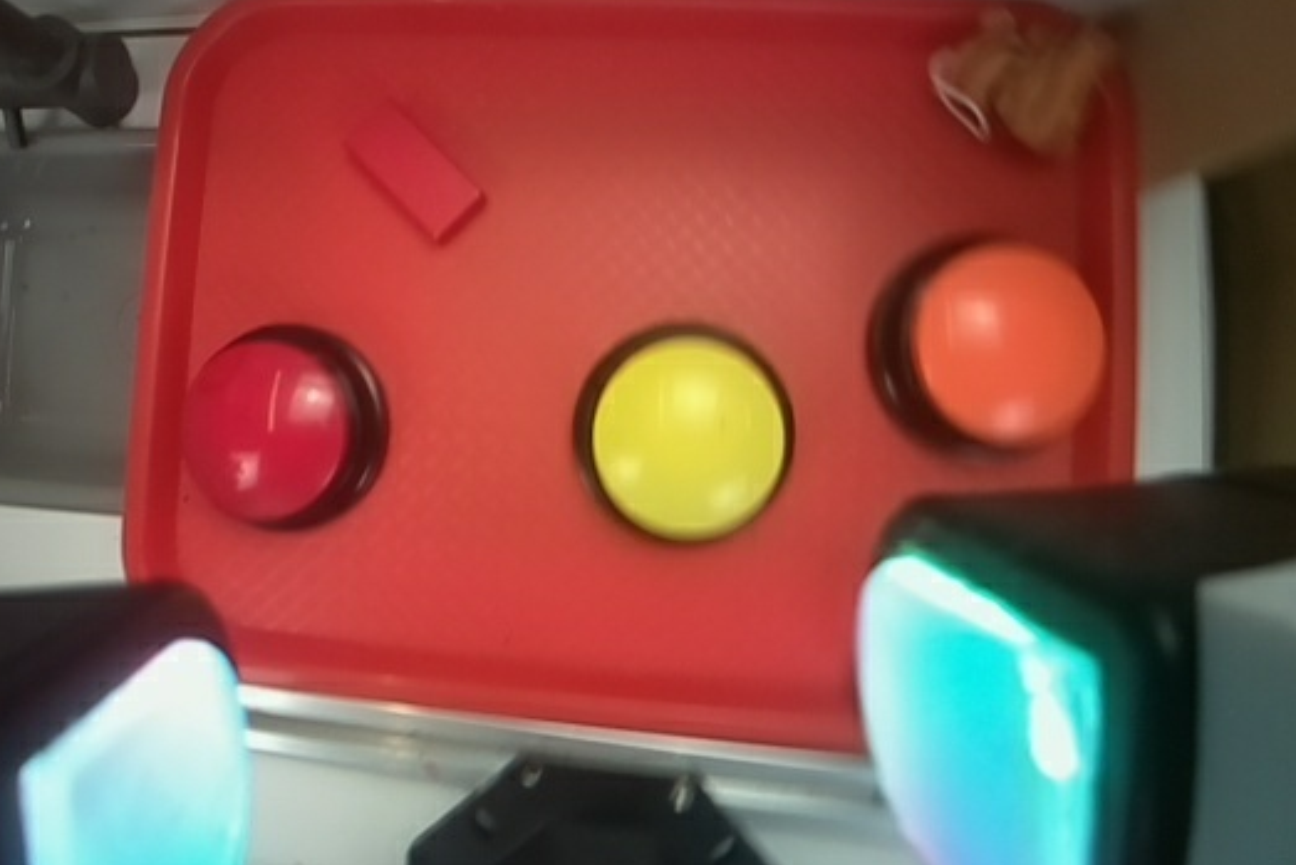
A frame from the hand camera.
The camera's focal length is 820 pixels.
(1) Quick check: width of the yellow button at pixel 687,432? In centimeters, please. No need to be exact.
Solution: 8
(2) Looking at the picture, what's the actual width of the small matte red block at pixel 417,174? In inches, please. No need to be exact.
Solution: 1
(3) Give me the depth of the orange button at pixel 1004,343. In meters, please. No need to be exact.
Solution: 0.29
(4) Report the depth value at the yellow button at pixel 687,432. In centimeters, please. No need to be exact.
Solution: 30
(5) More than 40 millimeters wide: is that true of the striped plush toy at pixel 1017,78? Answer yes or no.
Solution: Yes
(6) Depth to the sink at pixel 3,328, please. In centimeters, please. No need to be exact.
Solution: 37
